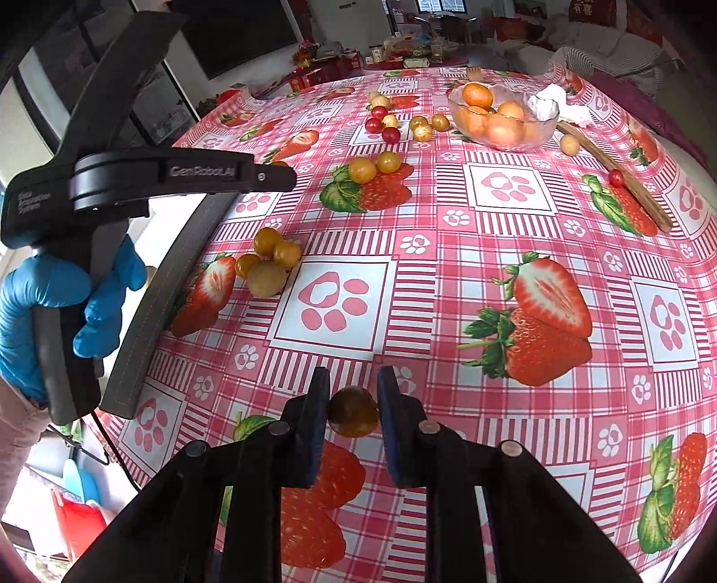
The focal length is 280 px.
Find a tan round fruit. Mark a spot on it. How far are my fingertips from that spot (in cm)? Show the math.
Where the fingertips would meet: pixel (353, 382), depth: about 12.9 cm
Tan round fruit: pixel (267, 278), depth: about 17.7 cm
Forward = object depth - fingertip depth = 17.7 - 12.9 = 4.8 cm
Right of the fingertips: about -5.7 cm
Down from the fingertips: about -5.5 cm
Total distance = sqrt(forward^2 + right^2 + down^2) = sqrt(4.8^2 + (-5.7)^2 + (-5.5)^2) = 9.3 cm
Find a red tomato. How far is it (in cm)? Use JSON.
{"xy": [372, 124], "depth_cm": 27.6}
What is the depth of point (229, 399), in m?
0.156
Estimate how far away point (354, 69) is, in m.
2.793
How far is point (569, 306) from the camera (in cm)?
12.8
